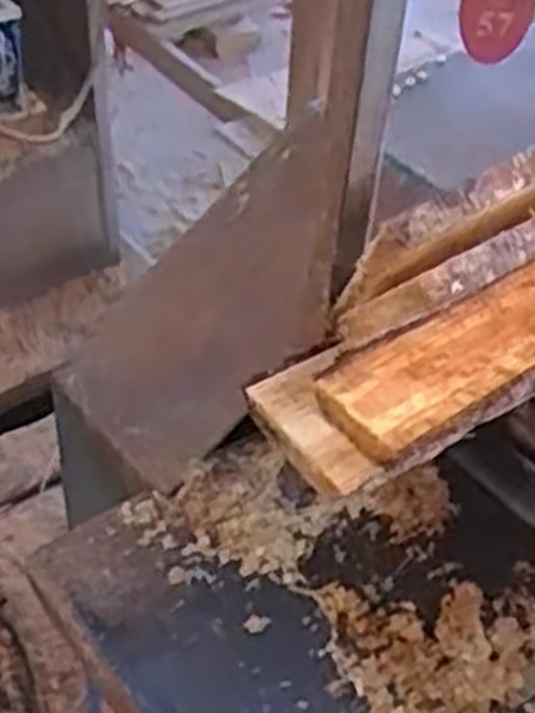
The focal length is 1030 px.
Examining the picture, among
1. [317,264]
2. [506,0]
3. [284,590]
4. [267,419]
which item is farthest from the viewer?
[284,590]

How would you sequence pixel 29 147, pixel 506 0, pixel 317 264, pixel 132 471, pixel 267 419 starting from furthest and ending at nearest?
1. pixel 29 147
2. pixel 132 471
3. pixel 317 264
4. pixel 267 419
5. pixel 506 0

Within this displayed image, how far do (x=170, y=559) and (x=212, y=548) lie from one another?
0.91 inches

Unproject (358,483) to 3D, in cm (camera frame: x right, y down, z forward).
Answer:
(3.6, 5.0, 40.6)

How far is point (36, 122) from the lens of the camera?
4.989ft

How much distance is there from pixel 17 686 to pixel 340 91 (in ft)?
3.787

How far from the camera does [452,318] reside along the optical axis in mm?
457

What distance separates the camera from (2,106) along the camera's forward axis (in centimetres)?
133.4

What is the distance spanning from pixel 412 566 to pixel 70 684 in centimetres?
94.6

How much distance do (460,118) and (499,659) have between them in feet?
1.116

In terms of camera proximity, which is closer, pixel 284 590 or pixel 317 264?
pixel 317 264

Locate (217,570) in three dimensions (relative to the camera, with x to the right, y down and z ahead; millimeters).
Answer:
(-26, 111, 534)

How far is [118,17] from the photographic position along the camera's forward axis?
2089mm

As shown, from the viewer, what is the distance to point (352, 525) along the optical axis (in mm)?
559

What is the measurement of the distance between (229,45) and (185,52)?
0.139 metres

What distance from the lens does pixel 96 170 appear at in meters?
1.684

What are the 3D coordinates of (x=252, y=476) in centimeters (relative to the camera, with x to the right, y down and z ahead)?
(-0.9, 6.7, 57.2)

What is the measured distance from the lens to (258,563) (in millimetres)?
536

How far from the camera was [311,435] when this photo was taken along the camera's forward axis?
1.401 feet

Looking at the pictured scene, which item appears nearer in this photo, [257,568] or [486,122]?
[257,568]

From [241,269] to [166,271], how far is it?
6.9 cm

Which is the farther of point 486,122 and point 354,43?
point 486,122

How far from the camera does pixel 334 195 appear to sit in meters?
0.439
